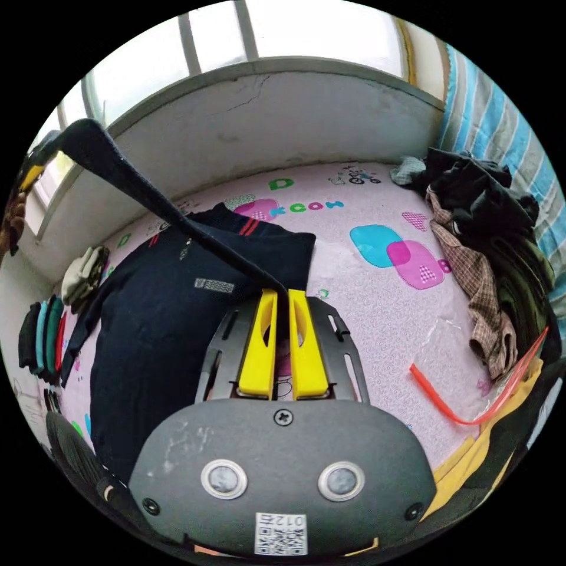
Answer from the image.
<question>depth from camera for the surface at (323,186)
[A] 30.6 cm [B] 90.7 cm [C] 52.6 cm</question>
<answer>C</answer>
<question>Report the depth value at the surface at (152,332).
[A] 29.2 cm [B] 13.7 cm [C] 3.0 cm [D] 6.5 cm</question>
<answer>A</answer>
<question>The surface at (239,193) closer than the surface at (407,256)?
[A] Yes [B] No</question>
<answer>B</answer>
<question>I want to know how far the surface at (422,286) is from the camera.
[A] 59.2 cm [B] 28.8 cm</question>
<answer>B</answer>
